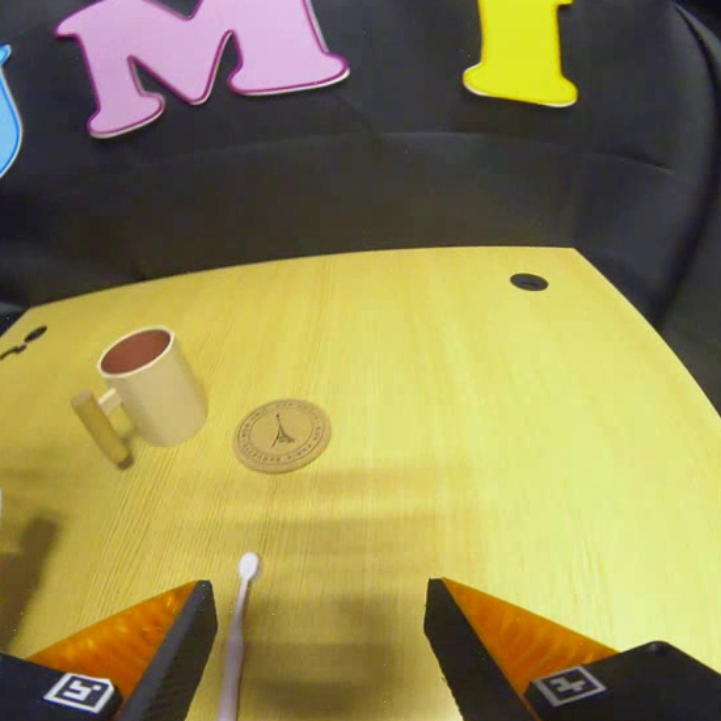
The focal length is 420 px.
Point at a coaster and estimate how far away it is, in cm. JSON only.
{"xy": [282, 434], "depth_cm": 38.0}
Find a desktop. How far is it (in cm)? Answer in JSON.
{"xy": [509, 447], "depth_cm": 31.4}
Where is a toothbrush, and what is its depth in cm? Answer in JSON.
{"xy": [232, 657], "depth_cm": 22.8}
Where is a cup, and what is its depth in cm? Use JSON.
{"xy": [155, 384], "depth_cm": 34.9}
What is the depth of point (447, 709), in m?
0.177
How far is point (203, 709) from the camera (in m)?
0.202
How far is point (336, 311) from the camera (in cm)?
52.1
